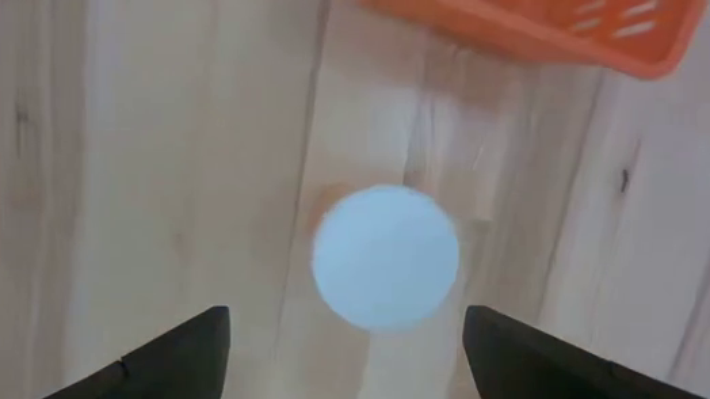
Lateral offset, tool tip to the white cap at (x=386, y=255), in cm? 1.4 cm to the right.
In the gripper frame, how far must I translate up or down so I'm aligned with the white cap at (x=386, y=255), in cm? 0.7 cm up.
